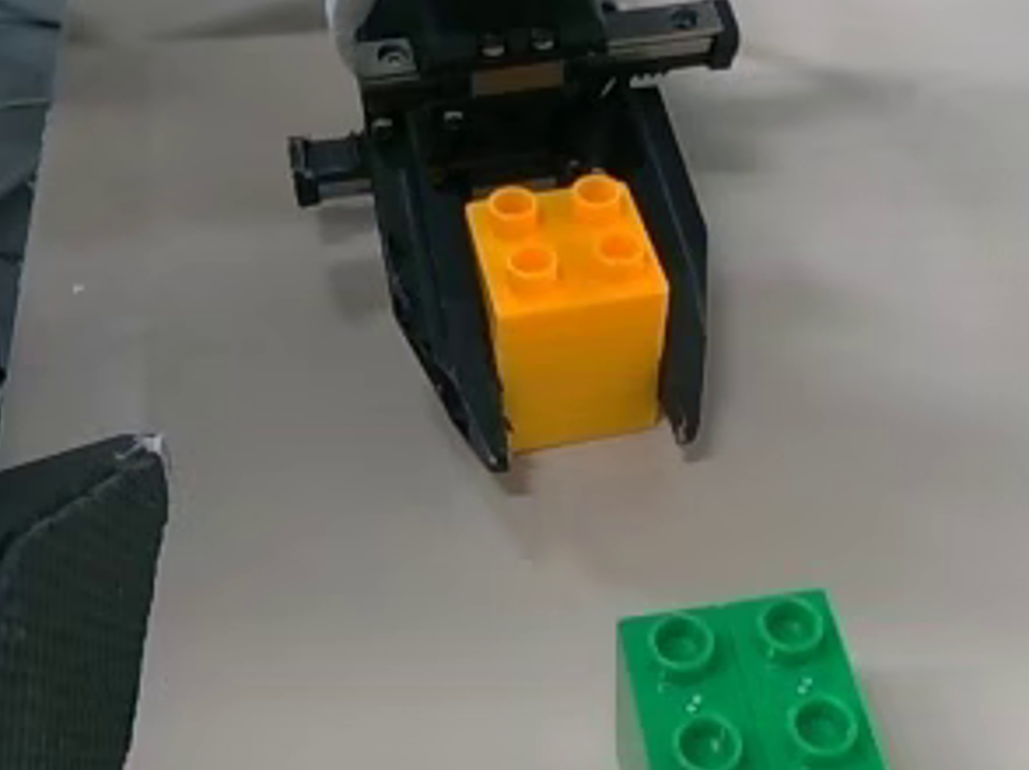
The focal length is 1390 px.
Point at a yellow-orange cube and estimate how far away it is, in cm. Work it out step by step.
Pixel: (568, 264)
Endpoints: (557, 192), (601, 436)
Apparent size = sqrt((601 - 557)^2 + (436 - 192)^2) = 248 px
Real size: about 4.6 cm
Distance = focal length * real size / apparent size = 1390 * 4.6 / 248 = 25.8 cm
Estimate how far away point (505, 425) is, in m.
0.25
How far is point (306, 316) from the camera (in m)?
0.29
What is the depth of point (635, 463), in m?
0.25
